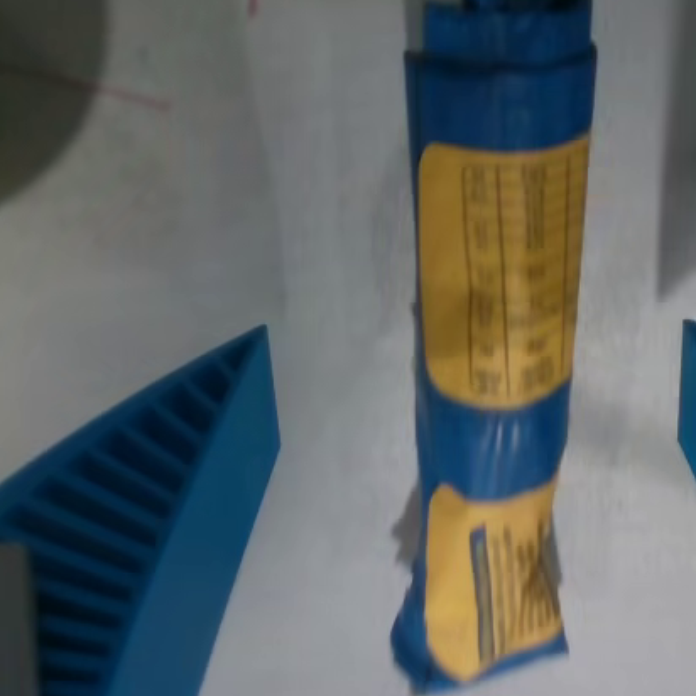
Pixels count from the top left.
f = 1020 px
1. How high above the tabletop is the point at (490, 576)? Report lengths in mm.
33
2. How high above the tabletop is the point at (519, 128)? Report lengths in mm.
36
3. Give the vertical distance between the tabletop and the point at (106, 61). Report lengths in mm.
0
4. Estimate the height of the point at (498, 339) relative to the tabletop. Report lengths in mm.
36
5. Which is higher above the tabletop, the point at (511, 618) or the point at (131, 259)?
point at (511, 618)
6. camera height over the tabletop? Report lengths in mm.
207
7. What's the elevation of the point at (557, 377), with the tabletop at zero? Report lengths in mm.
31
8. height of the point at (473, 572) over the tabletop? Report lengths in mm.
32
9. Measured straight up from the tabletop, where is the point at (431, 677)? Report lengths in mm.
29
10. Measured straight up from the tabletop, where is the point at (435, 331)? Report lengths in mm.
29
